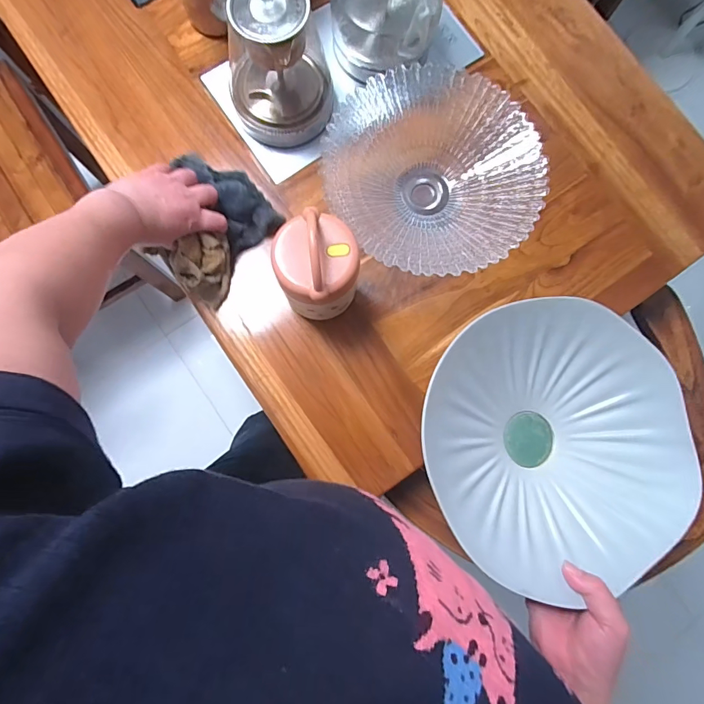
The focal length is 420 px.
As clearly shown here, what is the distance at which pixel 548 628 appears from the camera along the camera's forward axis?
38.9 centimetres

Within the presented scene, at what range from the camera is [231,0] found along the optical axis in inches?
18.61

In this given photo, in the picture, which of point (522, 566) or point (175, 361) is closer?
point (522, 566)

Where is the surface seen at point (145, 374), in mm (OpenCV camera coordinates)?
(-638, 70, 1309)

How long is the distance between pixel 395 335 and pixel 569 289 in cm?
25.0

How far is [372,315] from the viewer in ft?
1.858

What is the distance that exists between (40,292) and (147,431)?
1.165m

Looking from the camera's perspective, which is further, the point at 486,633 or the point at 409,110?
the point at 409,110

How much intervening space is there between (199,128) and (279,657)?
66.4 centimetres

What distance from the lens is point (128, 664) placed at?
0.121 metres

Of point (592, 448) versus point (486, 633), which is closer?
point (486, 633)

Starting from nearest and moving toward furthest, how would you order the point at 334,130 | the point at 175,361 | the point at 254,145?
the point at 334,130 → the point at 254,145 → the point at 175,361

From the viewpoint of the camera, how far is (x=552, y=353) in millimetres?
451

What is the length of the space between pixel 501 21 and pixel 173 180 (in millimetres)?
566

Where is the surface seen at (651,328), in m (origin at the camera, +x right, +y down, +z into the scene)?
(0.487, -0.038, 0.689)

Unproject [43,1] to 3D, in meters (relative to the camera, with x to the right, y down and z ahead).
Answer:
(-0.474, -0.539, 0.652)

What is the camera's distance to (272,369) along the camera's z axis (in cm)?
55.7

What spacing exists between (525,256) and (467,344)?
26.0cm

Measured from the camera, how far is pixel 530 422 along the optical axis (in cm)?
47.0

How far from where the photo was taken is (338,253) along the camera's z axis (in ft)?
1.478

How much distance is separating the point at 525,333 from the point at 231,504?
0.352 metres

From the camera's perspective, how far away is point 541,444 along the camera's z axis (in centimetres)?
47.0

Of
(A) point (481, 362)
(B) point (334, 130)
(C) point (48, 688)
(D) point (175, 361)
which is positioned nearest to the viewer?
(C) point (48, 688)
